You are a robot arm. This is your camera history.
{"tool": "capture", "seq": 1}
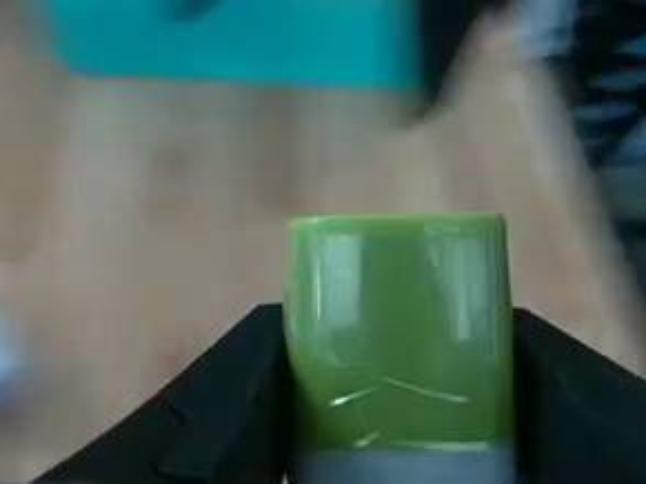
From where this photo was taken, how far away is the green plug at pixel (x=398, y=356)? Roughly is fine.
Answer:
Around 0.09 m.
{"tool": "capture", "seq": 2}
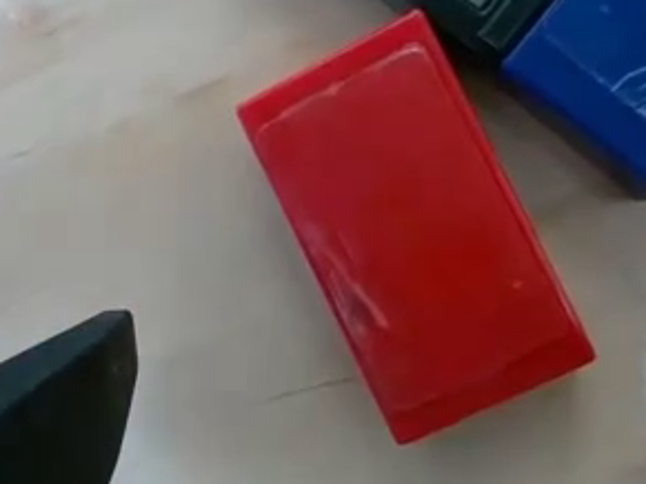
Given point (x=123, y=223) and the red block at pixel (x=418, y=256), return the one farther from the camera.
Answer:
Point (x=123, y=223).
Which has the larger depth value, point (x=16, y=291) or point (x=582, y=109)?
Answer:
Point (x=16, y=291).
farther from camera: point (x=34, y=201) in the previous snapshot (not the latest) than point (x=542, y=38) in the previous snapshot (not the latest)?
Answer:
No.
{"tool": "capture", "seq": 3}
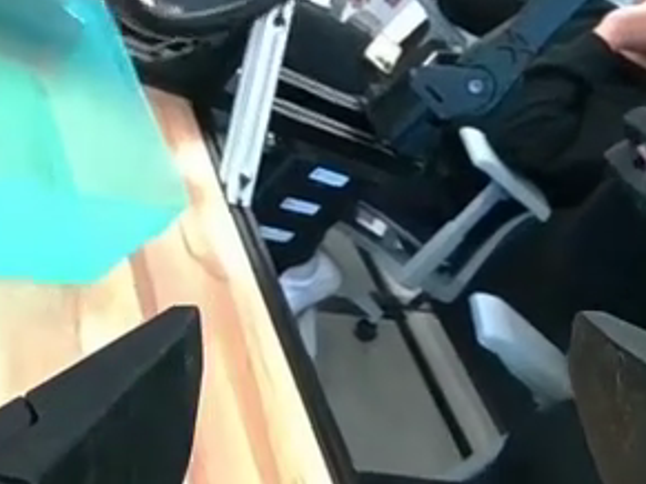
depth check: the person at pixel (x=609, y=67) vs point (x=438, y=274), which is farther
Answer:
Point (x=438, y=274).
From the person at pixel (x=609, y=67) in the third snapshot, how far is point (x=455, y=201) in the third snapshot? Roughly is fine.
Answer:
Around 0.43 m.
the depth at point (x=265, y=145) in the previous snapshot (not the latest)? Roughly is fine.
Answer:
Around 0.11 m.
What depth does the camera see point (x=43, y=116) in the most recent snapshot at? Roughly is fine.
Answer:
Around 0.43 m.
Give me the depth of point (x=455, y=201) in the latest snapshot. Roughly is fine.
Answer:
Around 1.64 m.
